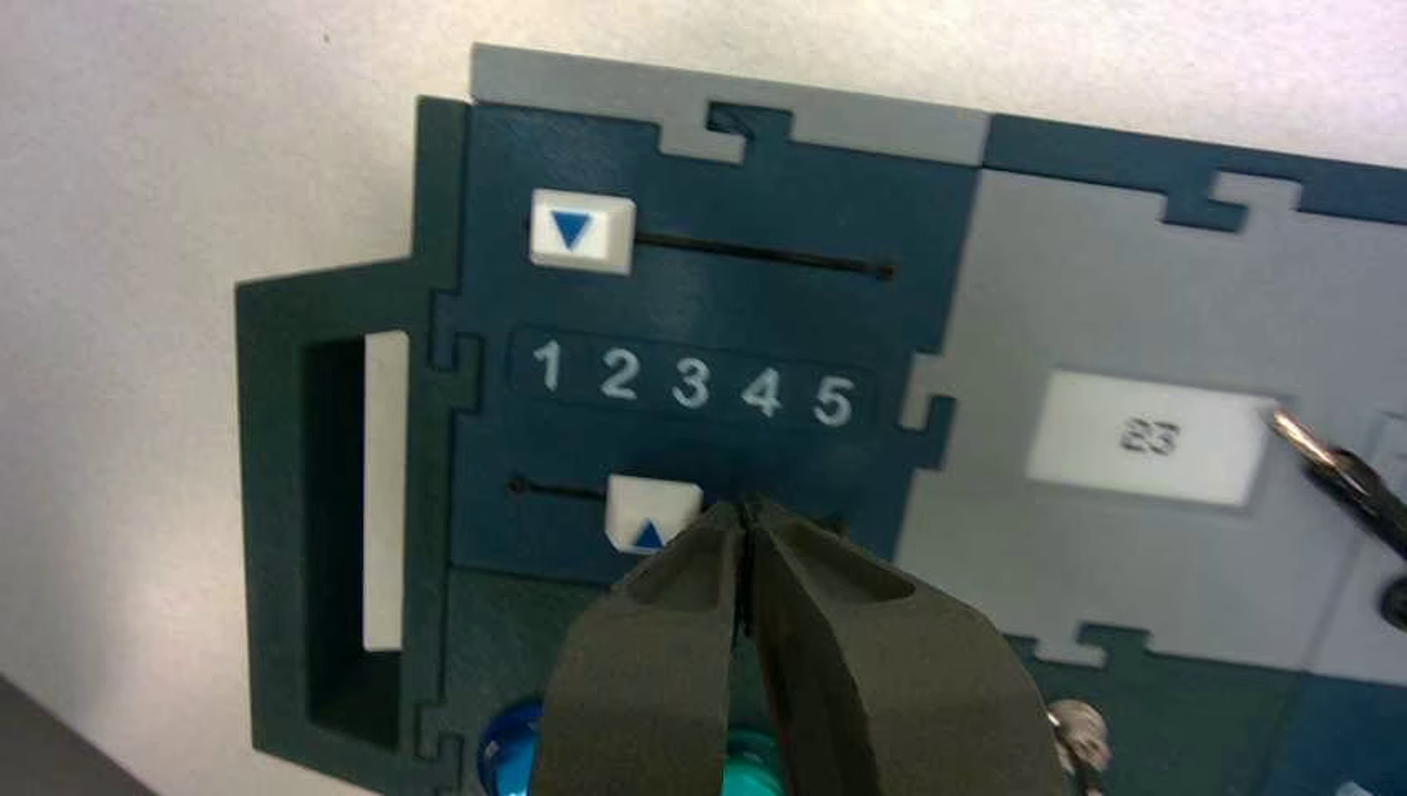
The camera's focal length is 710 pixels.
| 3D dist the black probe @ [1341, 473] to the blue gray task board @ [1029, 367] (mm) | 67 |
